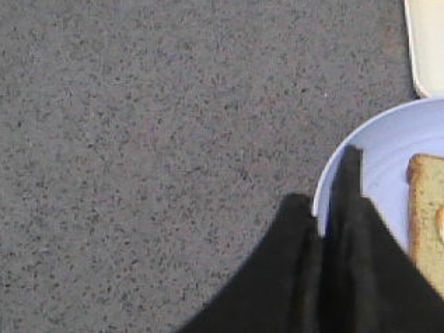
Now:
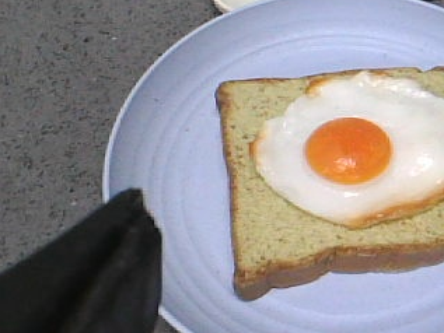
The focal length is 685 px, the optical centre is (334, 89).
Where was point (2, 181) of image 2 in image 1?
[221, 183]
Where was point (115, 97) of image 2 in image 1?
[319, 142]
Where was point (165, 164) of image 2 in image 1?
hidden
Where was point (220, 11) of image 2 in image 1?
[418, 95]
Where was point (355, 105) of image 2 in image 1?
out of view
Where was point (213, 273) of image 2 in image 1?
hidden
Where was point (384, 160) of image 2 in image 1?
out of view
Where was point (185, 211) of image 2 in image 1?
hidden
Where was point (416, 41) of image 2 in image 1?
out of view
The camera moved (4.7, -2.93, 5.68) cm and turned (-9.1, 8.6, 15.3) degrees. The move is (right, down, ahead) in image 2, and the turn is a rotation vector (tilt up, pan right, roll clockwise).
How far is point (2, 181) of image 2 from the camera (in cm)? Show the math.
Match in image 1: (221, 183)
Lens distortion: small
With the camera's turn undone = (221, 183) rotated by (9.1, -8.6, -15.3) degrees = (130, 117)
Disparity in x = 130 − 2 = 128 px
Pixels from centre = 130 − 334 = -204 px
Depth = (focal length × move right − pixels from centre × move ahead) / disparity = (685 × 4.7 − (-204) × 5.68) / 128 = (3219.5 − (-1158.72)) / 128 = 4378.22 / 128 = 34.2 cm
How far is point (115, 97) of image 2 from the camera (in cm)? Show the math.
Match in image 1: (319, 142)
Lens distortion: small
With the camera's turn undone = (319, 142) rotated by (9.1, -8.6, -15.3) degrees = (216, 50)
Disparity in x = 216 − 115 = 101 px
Pixels from centre = 216 − 334 = -118 px
Depth = (focal length × move right − pixels from centre × move ahead) / disparity = (685 × 4.7 − (-118) × 5.68) / 101 = (3219.5 − (-670.24)) / 101 = 3889.74 / 101 = 38.5 cm
